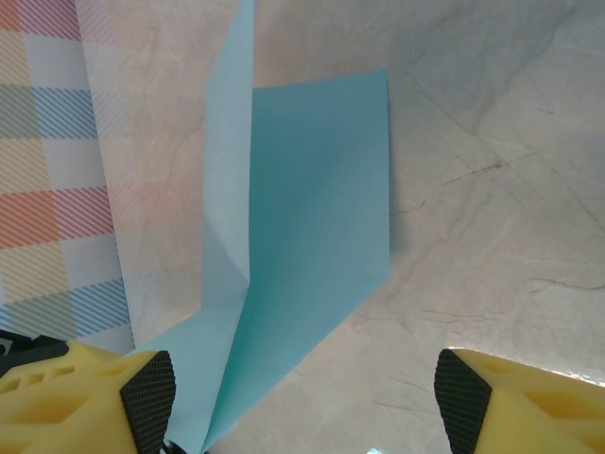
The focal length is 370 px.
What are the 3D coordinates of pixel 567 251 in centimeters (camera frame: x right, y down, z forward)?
(9.4, 0.8, 12.8)

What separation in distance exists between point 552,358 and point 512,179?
0.069m

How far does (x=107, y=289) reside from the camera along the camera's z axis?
67.8cm

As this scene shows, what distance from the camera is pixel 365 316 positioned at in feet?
0.684

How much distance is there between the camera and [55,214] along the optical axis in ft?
2.068

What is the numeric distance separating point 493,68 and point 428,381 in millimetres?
143

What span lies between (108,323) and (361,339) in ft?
2.017

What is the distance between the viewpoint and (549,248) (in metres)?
0.132

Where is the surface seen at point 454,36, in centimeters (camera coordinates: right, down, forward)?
(6.2, -7.6, 14.6)

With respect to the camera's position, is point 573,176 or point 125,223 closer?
point 573,176

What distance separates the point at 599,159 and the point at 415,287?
89 millimetres

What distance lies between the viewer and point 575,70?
119 millimetres

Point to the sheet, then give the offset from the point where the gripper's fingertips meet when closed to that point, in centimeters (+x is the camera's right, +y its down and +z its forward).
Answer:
(312,208), offset (0.7, -4.7, 13.4)

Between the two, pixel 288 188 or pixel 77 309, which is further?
pixel 77 309

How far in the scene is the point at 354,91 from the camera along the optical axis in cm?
18.9

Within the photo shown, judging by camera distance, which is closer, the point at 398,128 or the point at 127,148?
the point at 398,128

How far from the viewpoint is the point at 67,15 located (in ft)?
2.126

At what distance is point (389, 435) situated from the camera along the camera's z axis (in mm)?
207
